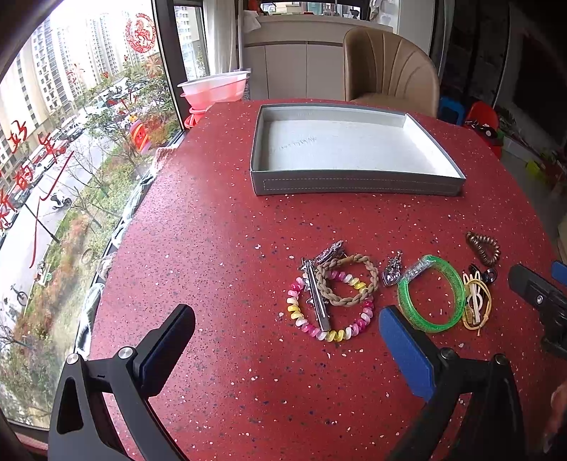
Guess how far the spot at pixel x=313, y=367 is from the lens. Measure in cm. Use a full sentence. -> The spot at pixel x=313, y=367 has a depth from the camera of 14.2cm.
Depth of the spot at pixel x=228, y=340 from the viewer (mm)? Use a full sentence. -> Measured from the camera, the spot at pixel x=228, y=340 is 156mm away.
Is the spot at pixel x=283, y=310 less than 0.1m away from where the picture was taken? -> nope
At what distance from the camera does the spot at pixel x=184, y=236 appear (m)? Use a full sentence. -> The distance from the camera to the spot at pixel x=184, y=236 is 0.221m.
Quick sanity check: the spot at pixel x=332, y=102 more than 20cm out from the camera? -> yep
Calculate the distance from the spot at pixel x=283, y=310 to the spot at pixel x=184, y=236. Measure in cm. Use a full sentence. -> The distance from the spot at pixel x=283, y=310 to the spot at pixel x=184, y=236 is 13.2cm.
